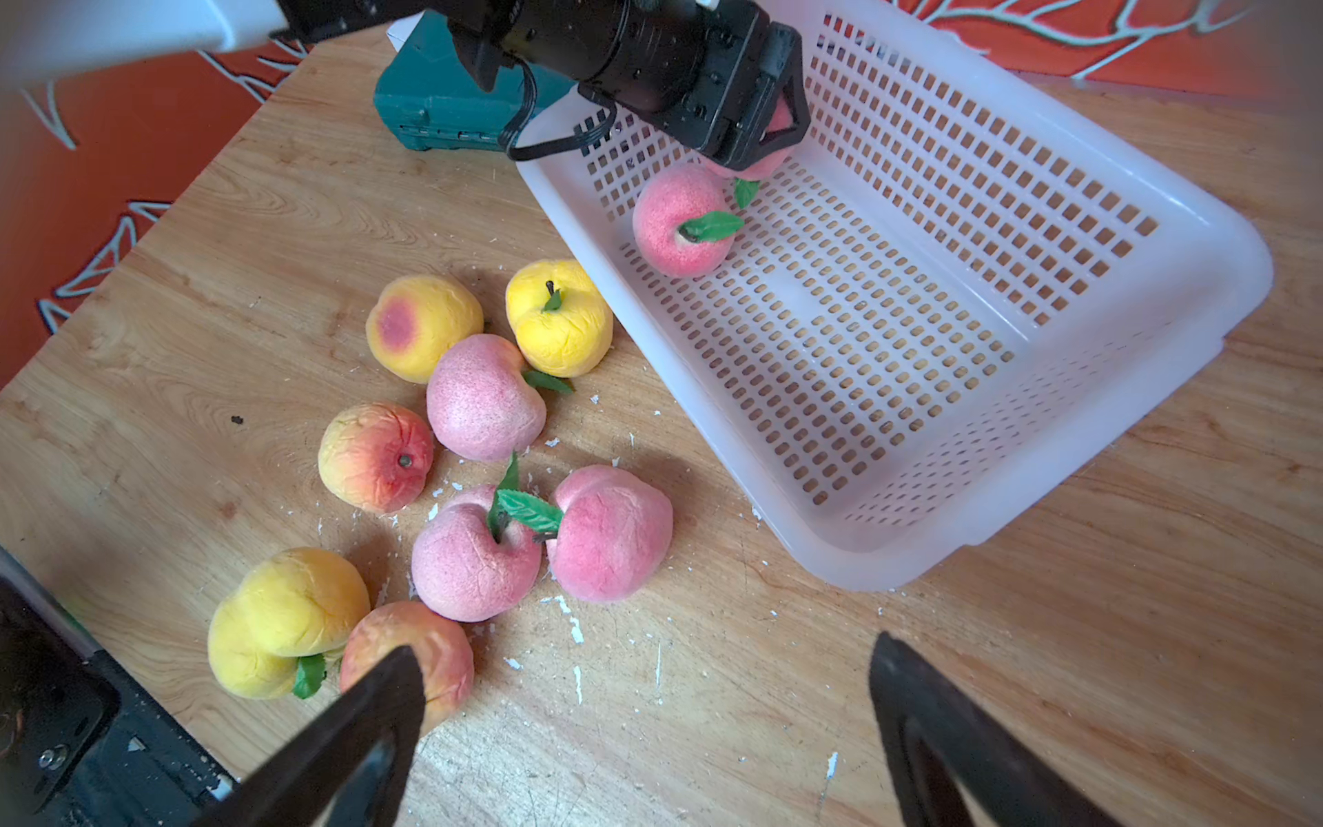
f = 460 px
[request] Would you mind estimating how wide the pink peach seen at x=608, y=546 is, in mm? Number only.
[reply] 63
[request] Tell me which of the pink peach seen at x=608, y=546 and the basket is more distant from the lens.
[reply] basket
